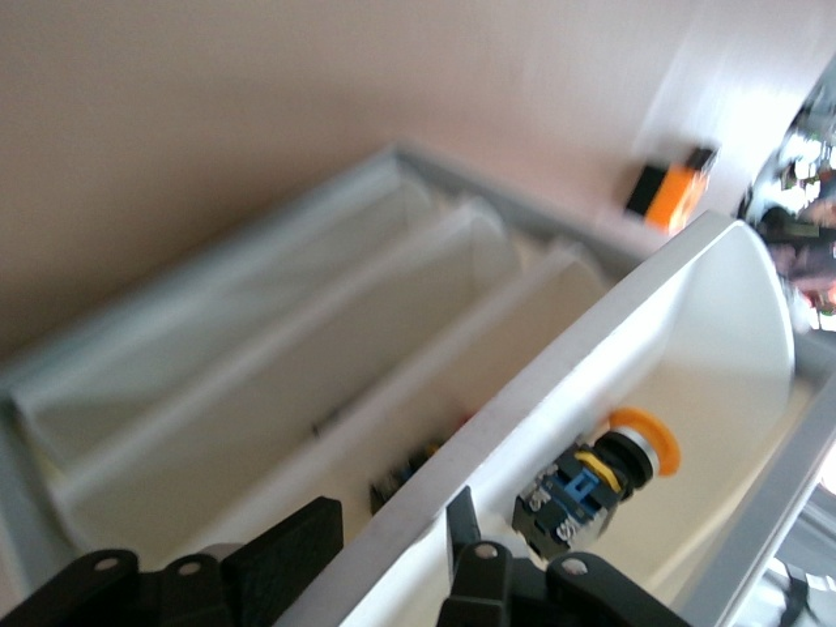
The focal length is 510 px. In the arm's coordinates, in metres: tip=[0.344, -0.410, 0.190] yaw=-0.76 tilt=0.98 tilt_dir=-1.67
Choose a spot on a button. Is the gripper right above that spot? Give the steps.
Button: pixel (600, 478)
Going straight down, the gripper lands at: (150, 241)
Gap right in the picture ≈ 0.078 m
Gap up in the picture ≈ -0.032 m
Picture right, in the arm's axes = (cos(yaw), sin(yaw)) = (cos(-0.76), sin(-0.76)) = (0.725, -0.689)
Picture up, in the arm's axes = (-sin(yaw), cos(yaw)) = (0.689, 0.725)
Move = gap right * picture right + gap up * picture up = 0.078 * (0.725, -0.689) + (-0.032) * (0.689, 0.725) = (0.035, -0.077) m
Target = tip + move = (0.344, -0.410) + (0.035, -0.077) = (0.379, -0.487) m
Distance to move = sqrt(0.035^2 + (-0.077)^2) = 0.085 m
Lined up (within 0.02 m)? 0.085 >= 0.02, so no
